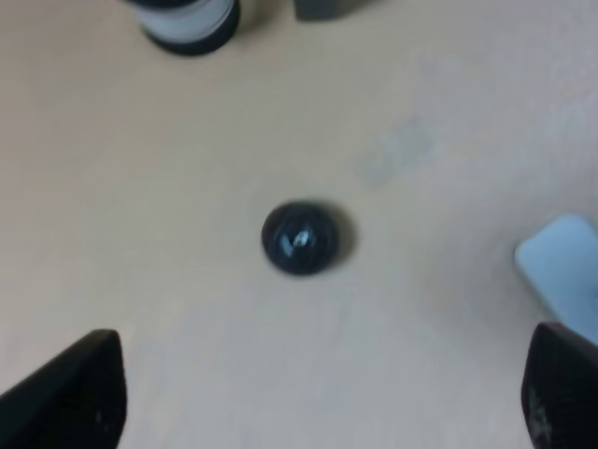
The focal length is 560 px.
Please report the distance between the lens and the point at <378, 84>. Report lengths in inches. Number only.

17.9

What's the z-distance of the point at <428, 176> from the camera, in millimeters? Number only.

452

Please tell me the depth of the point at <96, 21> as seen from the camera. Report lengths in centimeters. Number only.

45.2

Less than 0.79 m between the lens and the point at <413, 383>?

yep

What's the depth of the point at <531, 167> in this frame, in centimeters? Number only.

45.5

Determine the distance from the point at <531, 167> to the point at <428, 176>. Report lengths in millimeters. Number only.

82

